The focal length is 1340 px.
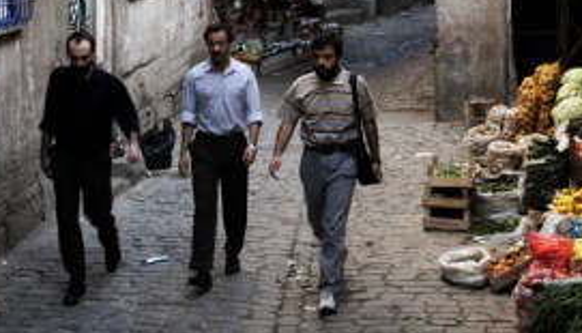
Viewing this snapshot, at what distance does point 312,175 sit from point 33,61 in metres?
3.58

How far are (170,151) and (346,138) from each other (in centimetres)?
575

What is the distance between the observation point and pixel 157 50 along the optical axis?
18191 mm

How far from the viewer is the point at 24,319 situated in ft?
30.7

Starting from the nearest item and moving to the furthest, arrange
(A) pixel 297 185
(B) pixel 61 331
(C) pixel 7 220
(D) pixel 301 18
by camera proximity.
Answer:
(B) pixel 61 331
(C) pixel 7 220
(A) pixel 297 185
(D) pixel 301 18

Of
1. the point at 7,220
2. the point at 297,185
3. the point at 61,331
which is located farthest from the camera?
the point at 297,185

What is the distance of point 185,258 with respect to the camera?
1113 centimetres

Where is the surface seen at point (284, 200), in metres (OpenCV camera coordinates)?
(-0.07, 0.35, 13.89)

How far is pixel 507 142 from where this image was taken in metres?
14.6

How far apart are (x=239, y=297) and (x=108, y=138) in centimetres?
154

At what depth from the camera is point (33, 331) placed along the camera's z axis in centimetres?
906

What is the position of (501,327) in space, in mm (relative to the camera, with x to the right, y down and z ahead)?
(1442, 1104, 9278)

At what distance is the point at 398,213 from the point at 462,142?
13.8 feet

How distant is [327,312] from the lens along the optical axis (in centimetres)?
958

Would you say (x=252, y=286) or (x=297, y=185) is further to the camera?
(x=297, y=185)

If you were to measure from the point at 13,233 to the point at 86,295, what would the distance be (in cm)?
182

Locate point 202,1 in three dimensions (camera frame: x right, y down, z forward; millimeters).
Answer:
(-1487, -2792, 22498)

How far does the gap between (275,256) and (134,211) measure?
2.17 m

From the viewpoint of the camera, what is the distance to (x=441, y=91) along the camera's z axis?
18.9 metres

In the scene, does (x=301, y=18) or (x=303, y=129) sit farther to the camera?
(x=301, y=18)

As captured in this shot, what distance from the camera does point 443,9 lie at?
18553 millimetres

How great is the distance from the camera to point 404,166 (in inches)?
618

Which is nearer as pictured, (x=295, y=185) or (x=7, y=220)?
(x=7, y=220)
